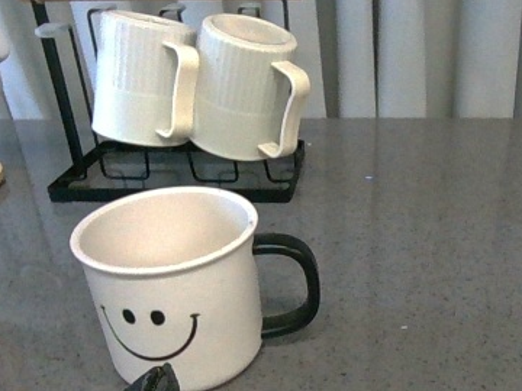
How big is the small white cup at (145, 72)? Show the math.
Physical size ≈ 10.2 cm
Edges: (139, 143), (151, 17)
Size in the image = sqrt((151 - 139)^2 + (143 - 17)^2) = 127 px
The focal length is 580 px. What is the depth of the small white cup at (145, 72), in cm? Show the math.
Distance from the camera = focal length * physical size / size in the image = 580 * 10.2 / 127 = 46.6 cm
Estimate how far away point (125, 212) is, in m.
0.334
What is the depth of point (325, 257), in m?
0.445
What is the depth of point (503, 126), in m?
0.718
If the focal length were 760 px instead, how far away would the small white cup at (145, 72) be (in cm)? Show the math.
Distance from the camera = focal length * physical size / size in the image = 760 * 10.2 / 127 = 61.0 cm
